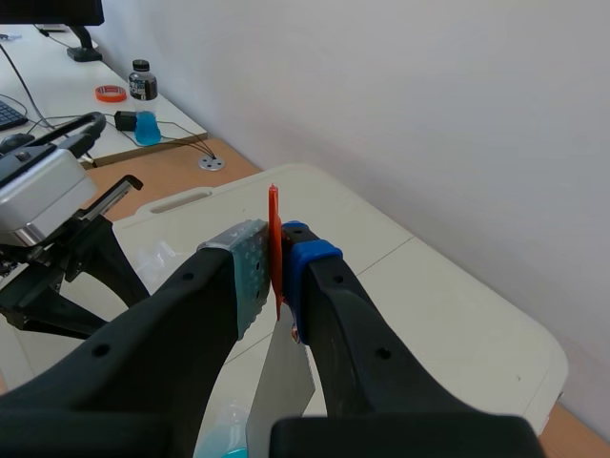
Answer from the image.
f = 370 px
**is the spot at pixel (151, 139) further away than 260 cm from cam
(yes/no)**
No.

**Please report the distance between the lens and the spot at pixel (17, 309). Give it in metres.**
0.203 m.

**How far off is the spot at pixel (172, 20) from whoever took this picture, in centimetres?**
111.8 cm.

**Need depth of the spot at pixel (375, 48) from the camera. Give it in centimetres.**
69.9 cm.

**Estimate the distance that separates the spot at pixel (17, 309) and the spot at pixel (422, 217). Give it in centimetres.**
69.1 cm.

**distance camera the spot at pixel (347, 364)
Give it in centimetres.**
6.6 cm.

